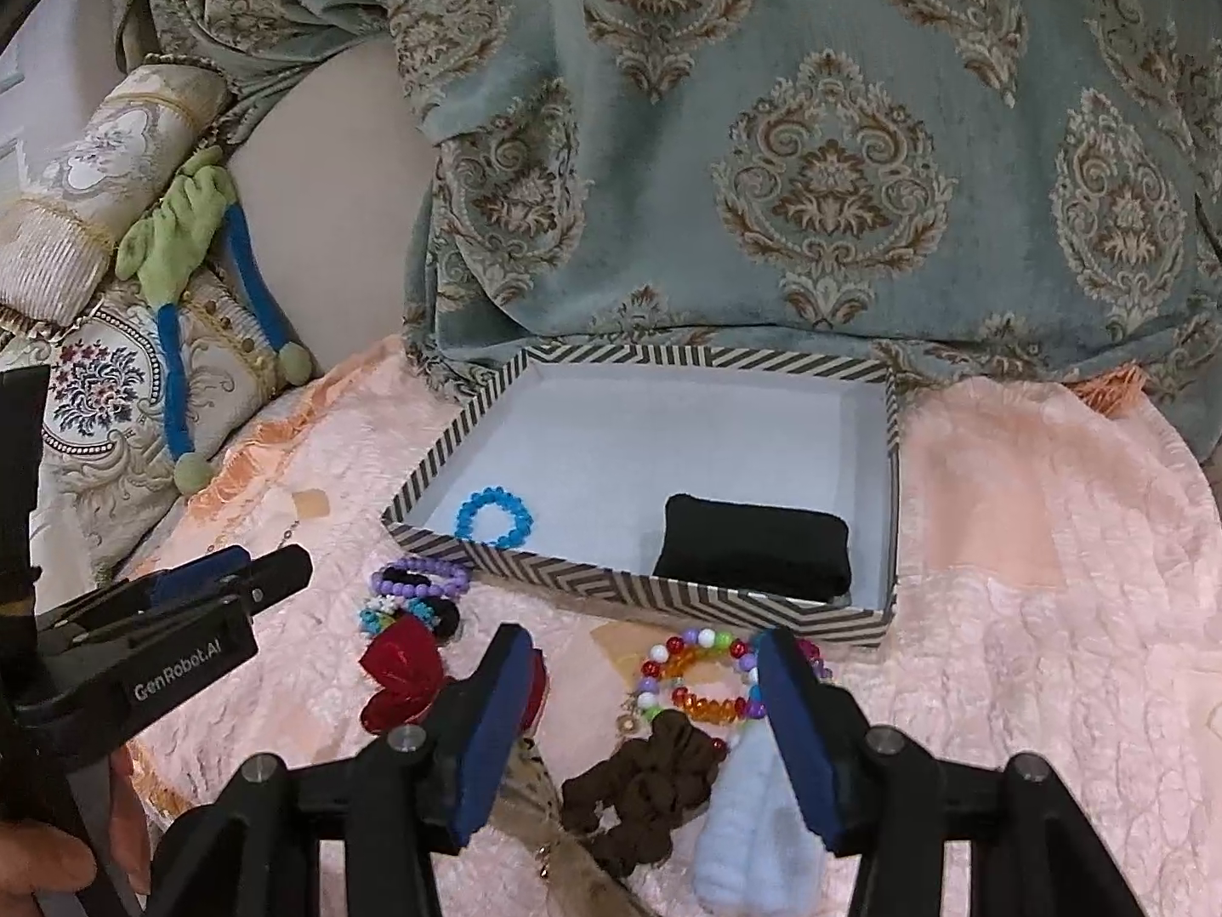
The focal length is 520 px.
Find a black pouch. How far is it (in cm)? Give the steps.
Location: (792, 553)
Endpoints: (665, 533), (848, 561)
Span in the image = √((848 − 665)² + (561 − 533)²) = 185 px
Actual span ≈ 10.1 cm
Depth = focal length × actual span ÷ span in the image = 520 × 10.1 ÷ 185 = 28.4 cm
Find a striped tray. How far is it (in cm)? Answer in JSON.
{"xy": [707, 603], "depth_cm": 25.8}
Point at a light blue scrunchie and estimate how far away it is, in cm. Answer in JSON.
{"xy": [759, 864], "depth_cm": 14.8}
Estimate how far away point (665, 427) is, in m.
0.40
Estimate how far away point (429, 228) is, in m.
0.49
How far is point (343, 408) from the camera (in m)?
0.52
